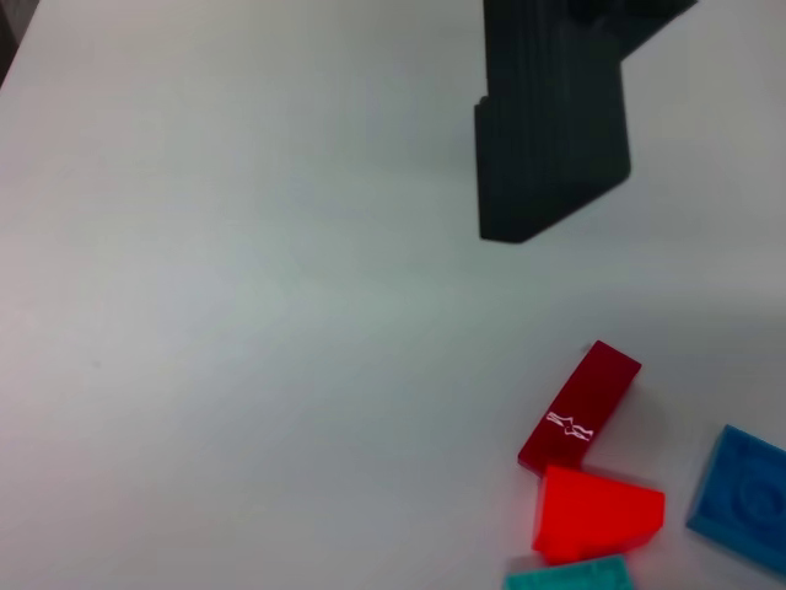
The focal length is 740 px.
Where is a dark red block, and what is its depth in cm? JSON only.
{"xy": [580, 407], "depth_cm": 21.9}
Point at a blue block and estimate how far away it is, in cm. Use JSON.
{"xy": [739, 498], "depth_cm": 20.4}
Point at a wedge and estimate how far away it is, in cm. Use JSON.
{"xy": [598, 511], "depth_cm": 19.7}
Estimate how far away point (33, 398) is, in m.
0.229
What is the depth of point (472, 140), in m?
0.303
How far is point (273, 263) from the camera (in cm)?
26.3
